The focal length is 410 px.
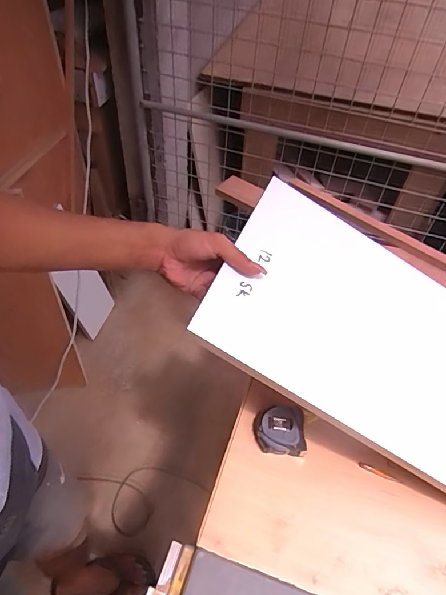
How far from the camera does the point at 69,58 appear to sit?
1.143 m

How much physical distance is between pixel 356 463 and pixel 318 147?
85.1 cm

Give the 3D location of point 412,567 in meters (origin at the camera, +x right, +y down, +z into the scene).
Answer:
(0.228, 0.325, 0.497)

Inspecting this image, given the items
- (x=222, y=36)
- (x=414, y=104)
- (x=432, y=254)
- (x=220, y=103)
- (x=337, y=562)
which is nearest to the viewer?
(x=337, y=562)

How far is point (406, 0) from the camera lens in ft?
2.797

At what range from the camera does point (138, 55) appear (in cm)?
106.9

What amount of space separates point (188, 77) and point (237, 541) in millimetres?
1072

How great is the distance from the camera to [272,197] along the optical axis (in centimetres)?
62.7

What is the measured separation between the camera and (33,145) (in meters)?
1.036

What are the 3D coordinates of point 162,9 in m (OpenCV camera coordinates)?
(-0.146, -0.693, 0.976)

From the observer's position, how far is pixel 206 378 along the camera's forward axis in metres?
1.490

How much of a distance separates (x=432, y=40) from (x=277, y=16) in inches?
13.36

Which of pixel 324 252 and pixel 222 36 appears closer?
pixel 324 252

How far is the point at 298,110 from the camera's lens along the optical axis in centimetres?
107.4

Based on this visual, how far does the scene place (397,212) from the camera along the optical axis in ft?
3.950

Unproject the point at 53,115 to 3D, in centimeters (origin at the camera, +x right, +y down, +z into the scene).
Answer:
(-44.2, -47.7, 106.0)

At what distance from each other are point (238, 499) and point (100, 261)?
35.8 centimetres

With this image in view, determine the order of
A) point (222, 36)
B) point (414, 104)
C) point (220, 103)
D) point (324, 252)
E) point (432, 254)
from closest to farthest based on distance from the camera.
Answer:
1. point (324, 252)
2. point (432, 254)
3. point (222, 36)
4. point (220, 103)
5. point (414, 104)

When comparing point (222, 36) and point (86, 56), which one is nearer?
point (222, 36)

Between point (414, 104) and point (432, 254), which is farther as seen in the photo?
point (414, 104)

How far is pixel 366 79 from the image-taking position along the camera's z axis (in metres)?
0.966

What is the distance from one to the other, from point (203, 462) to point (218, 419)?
5.73 inches

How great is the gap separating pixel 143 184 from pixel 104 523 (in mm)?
1068
